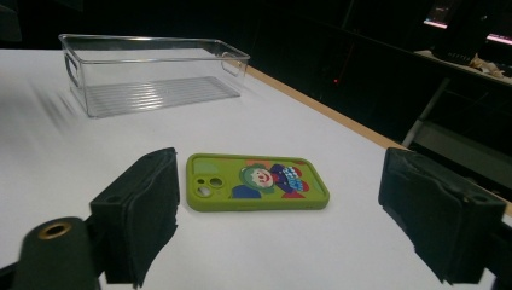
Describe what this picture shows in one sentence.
A green phone case with a cartoon clown design lies on a white table between two black gripper fingers, with a clear plastic bin behind it.
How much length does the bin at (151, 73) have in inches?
Around 9.2 inches, longest side.
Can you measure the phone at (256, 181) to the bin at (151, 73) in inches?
Best guess: 8.2 inches.
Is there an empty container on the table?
Yes, there is.
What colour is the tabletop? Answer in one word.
White
